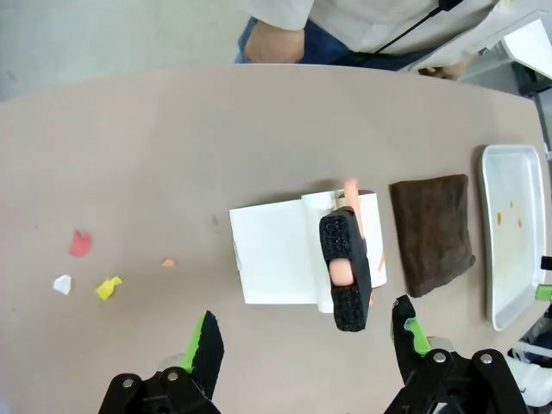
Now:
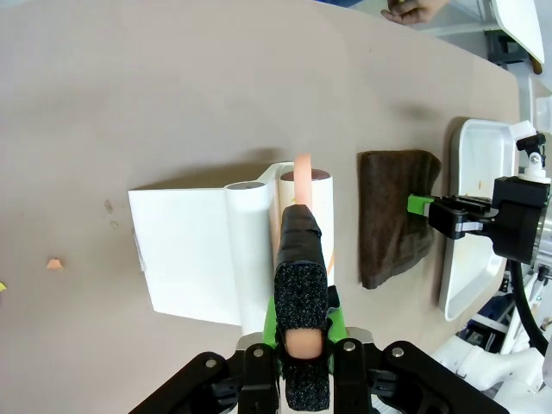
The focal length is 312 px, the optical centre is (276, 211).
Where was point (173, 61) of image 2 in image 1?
[255, 120]
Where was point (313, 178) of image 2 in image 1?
[359, 194]
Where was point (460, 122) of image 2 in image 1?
[482, 149]
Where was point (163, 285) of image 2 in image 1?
[254, 279]
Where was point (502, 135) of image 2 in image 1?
[527, 156]
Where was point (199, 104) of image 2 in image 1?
[276, 150]
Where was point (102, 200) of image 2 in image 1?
[209, 216]
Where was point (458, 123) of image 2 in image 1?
[481, 150]
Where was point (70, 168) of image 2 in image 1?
[185, 193]
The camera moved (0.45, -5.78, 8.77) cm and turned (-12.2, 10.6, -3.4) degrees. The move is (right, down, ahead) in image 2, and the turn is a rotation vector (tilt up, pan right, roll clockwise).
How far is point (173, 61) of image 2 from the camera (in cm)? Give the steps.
Same point in image 1: (255, 120)
Lens distortion: too large to triangulate
Depth ≈ 21.3 cm
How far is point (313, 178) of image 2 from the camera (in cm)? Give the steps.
Same point in image 1: (359, 194)
Lens distortion: small
Without the rotation = (359, 194) rotated by (12.2, -10.6, 3.4) degrees = (304, 130)
Parallax in y = 130 - 178 = -48 px
Pixels from centre = 130 - 211 = -81 px
Depth = (focal length × move down - pixels from centre × move ahead) / parallax = (312 × (-5.78) - (-81) × 8.77) / (-48) = (-1803.36 - (-710.37)) / (-48) = -1092.99 / (-48) = 22.8 cm
